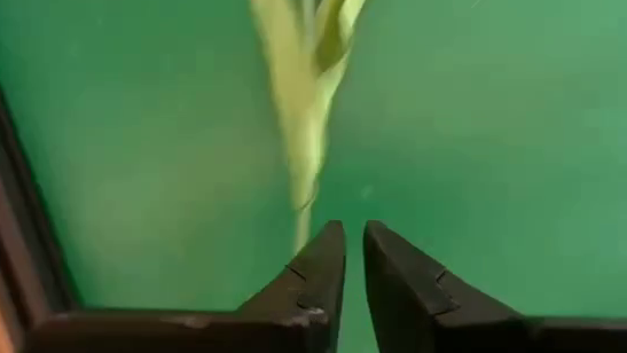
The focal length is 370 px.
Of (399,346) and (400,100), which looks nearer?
(399,346)

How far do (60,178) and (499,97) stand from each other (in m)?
0.20

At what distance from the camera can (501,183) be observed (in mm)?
165

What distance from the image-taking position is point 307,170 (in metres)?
0.16

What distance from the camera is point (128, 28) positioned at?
161mm

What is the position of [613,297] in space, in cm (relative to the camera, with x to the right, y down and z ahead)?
(13.6, 5.5, 16.9)

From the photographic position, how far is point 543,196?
0.542 feet

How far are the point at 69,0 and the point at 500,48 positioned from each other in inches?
7.53

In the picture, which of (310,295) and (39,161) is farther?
(39,161)

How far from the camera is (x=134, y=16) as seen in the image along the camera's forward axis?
6.33 inches

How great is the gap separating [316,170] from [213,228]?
0.177ft

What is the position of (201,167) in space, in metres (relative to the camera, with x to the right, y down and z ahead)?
(-0.051, -0.004, 0.166)

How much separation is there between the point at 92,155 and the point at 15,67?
5.2cm

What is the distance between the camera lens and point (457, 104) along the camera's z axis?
0.16m

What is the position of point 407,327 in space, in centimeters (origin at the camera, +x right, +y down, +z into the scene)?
(1.6, 2.5, 6.2)

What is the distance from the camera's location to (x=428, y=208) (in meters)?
0.17

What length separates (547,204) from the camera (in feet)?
0.54

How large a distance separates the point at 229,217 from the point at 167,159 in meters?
0.04

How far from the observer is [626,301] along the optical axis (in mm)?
169

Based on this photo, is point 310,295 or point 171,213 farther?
point 171,213

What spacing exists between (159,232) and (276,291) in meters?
0.12
